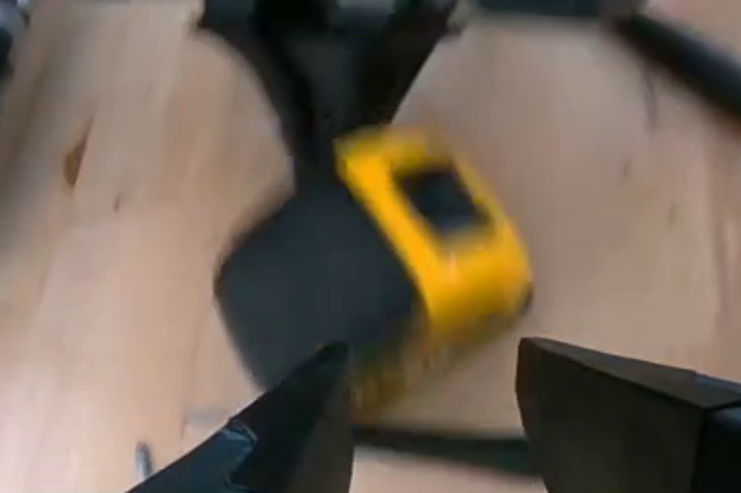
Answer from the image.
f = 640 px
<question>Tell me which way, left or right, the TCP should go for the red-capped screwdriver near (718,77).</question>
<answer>Right.</answer>
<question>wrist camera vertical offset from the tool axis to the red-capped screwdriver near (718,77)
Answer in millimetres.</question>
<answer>Up: 42 mm.</answer>
